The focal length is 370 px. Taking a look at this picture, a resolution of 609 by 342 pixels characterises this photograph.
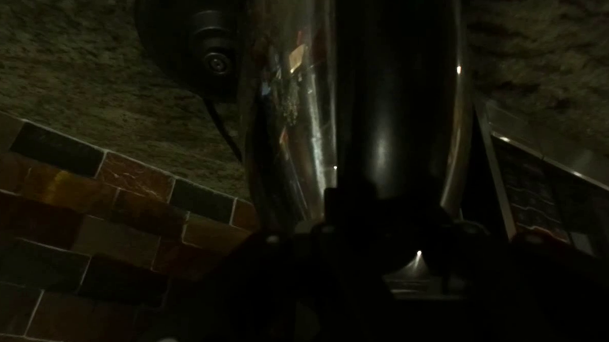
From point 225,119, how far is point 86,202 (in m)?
0.208

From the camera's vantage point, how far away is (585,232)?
0.332m

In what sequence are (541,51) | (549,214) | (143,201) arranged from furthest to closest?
(143,201) > (541,51) > (549,214)

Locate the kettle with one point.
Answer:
(293, 115)

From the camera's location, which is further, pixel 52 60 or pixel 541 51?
pixel 52 60

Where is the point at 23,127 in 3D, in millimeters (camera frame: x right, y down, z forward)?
(-347, -53, 466)

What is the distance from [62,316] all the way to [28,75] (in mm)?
266

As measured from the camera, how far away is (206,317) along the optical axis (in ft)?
0.283

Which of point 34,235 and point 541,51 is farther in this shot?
point 34,235

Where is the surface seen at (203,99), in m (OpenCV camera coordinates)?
(-0.114, -0.080, 0.421)

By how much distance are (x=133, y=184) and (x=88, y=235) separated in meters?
0.089

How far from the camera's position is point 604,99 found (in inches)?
15.34

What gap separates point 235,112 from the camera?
43.7 cm

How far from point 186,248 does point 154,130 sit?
17.0cm

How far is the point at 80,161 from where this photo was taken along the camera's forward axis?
0.489 meters

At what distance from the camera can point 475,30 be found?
332 mm

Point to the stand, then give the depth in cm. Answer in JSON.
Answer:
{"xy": [168, 49], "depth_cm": 34.4}

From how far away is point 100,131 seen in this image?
1.582ft

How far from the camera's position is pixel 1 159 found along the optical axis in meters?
0.439
